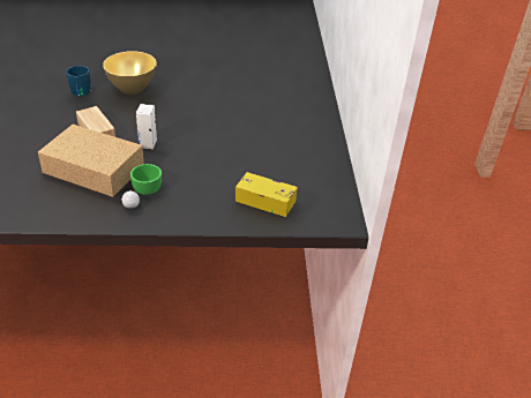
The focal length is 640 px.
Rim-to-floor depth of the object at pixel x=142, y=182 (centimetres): 2.9
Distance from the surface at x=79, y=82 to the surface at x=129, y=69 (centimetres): 13.7
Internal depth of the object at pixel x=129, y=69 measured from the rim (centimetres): 5.9
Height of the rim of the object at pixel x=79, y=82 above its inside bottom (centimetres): 4.8
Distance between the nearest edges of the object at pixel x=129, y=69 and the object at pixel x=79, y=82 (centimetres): 3.5
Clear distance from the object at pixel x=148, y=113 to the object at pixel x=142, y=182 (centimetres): 9.5
